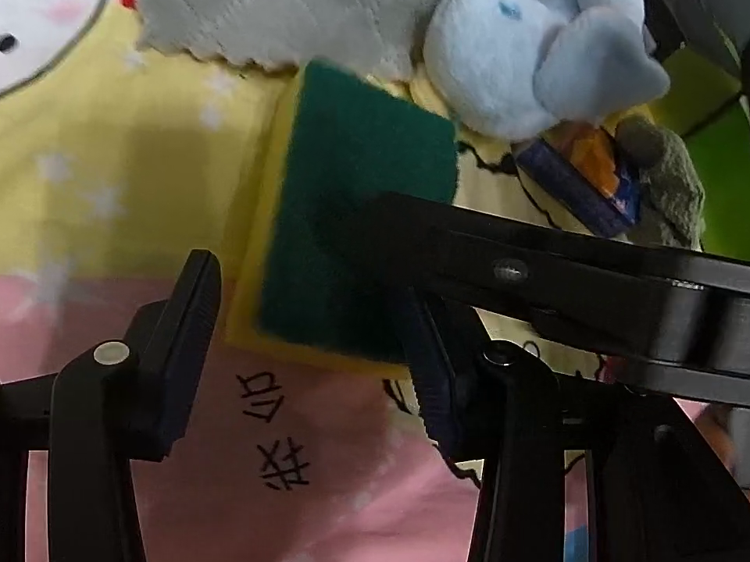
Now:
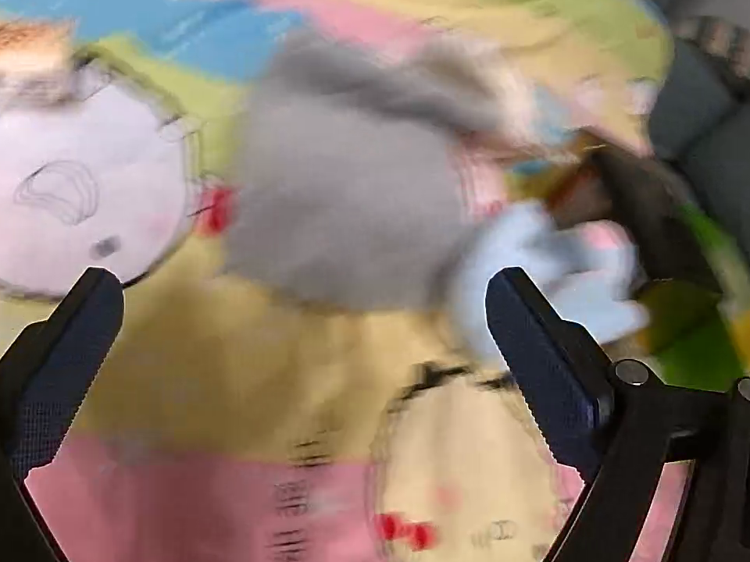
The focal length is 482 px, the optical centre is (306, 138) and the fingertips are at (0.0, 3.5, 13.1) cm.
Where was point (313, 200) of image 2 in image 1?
out of view
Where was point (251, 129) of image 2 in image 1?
out of view
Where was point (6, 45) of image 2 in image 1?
out of view
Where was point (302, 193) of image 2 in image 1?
out of view
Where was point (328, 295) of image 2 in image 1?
[277, 50]
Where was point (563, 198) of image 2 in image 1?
out of view
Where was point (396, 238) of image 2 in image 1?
out of view
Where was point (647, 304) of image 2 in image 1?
[665, 68]
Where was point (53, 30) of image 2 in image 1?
out of view
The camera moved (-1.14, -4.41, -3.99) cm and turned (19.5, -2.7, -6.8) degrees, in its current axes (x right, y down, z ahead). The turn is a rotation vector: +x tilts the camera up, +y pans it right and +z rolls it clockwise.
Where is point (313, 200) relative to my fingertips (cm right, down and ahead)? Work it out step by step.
Match in image 1: out of view, so can't triangulate
Depth by eye: about 21.1 cm
Right of the camera = (x - centre x) * depth / focal length = (313 - 306) * 21.1 / 482 = 0.3 cm
Down from the camera = (y - centre y) * depth / focal length = (200 - 138) * 21.1 / 482 = 2.7 cm
Offset = (right, down, depth) - fingertips = (0.3, 2.7, 21.1) - (0.0, 3.5, 13.1) = (0.3, -0.8, 8.0) cm
Between the fingers? no
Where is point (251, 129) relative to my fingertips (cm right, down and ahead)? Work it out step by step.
Match in image 1: out of view, so can't triangulate
Depth by eye: about 21.8 cm
Right of the camera = (x - centre x) * depth / focal length = (251 - 306) * 21.8 / 482 = -2.5 cm
Down from the camera = (y - centre y) * depth / focal length = (129 - 138) * 21.8 / 482 = -0.4 cm
Offset = (right, down, depth) - fingertips = (-2.5, -0.4, 21.8) - (0.0, 3.5, 13.1) = (-2.5, -3.9, 8.7) cm
Between the fingers? no
